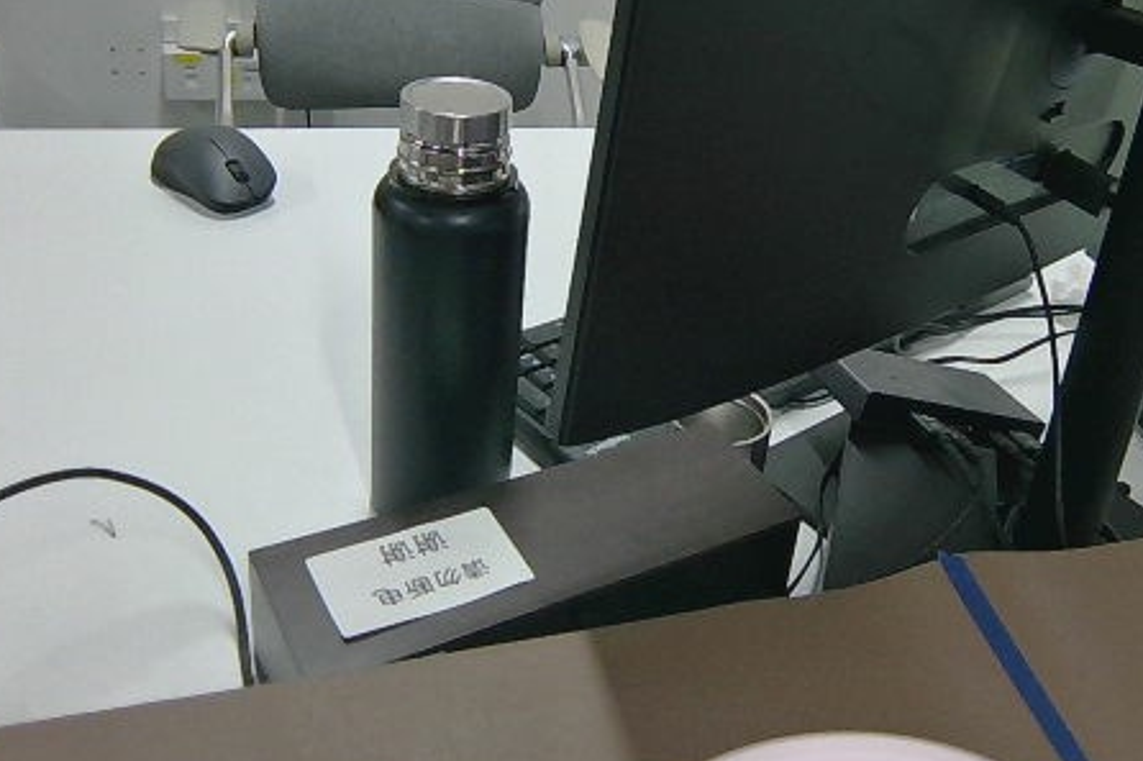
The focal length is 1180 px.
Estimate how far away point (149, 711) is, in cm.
36.7
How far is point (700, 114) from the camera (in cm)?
40.9
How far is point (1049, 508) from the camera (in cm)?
60.3
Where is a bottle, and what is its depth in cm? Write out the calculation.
Position in the image: (449, 203)
Edges: (372, 294), (521, 294)
Size in the image = 521 - 372 = 149 px
Real size ~ 6.7 cm
Distance = focal length * real size / size in the image = 1180 * 6.7 / 149 = 53.1 cm
